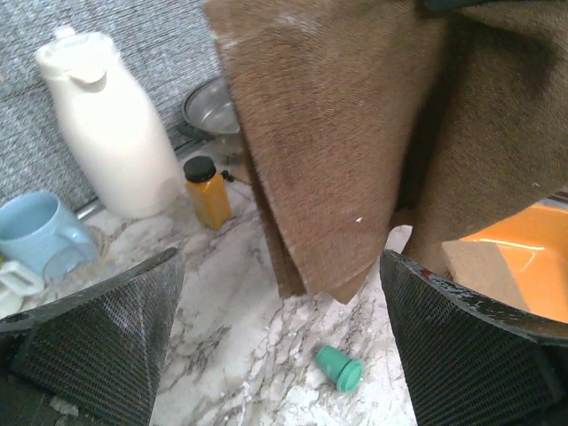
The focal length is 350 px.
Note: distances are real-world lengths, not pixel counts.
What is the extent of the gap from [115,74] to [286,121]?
366mm

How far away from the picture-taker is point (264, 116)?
5.91 inches

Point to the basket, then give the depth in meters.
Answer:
(524,257), 0.452 meters

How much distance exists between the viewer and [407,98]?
6.96 inches

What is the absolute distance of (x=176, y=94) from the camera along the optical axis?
668 millimetres

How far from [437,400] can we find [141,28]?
65.4cm

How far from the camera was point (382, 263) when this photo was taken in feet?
0.488

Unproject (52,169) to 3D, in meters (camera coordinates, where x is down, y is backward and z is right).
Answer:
(-0.073, -0.557, -0.374)

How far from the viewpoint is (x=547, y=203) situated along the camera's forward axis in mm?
514

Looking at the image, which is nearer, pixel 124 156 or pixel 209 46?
pixel 124 156

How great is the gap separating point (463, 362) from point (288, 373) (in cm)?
33.0

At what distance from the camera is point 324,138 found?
6.51 inches

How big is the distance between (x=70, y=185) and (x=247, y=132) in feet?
1.823

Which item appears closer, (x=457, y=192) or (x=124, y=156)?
(x=457, y=192)

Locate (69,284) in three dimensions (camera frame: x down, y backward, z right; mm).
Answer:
(96, -472, -293)

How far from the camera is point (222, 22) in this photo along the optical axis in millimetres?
127

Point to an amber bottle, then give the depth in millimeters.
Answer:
[209, 190], 472 millimeters

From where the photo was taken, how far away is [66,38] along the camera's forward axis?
42.9cm

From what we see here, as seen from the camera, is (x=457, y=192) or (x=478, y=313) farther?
(x=457, y=192)

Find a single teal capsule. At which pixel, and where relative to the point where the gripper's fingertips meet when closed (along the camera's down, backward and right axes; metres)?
(339, 367), offset (0.137, -0.200, 0.063)
